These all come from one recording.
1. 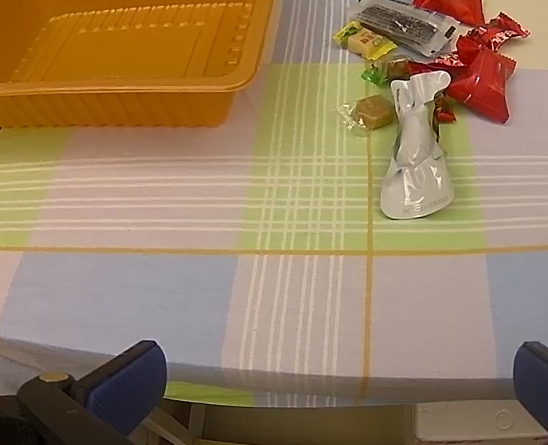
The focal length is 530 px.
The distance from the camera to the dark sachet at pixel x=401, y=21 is 40.3cm.
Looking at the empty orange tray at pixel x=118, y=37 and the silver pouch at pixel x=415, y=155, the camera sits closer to the silver pouch.
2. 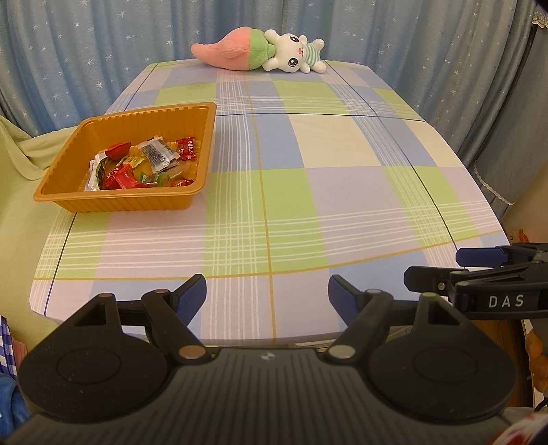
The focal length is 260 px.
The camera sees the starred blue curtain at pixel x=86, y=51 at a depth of 62.7cm.
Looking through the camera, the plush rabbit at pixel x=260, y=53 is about 58.8cm away.
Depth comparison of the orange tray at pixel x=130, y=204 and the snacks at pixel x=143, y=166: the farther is the snacks.
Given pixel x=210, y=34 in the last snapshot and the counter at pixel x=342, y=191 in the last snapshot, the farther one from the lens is pixel x=210, y=34 in the last snapshot.
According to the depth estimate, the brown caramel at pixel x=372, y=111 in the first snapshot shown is 35.8cm from the camera.
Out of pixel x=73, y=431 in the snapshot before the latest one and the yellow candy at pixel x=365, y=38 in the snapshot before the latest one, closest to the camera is pixel x=73, y=431 in the snapshot before the latest one.
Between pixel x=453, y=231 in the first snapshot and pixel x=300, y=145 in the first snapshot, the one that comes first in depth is pixel x=453, y=231 in the first snapshot.
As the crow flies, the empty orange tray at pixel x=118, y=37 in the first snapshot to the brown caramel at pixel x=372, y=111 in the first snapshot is 24.9cm.
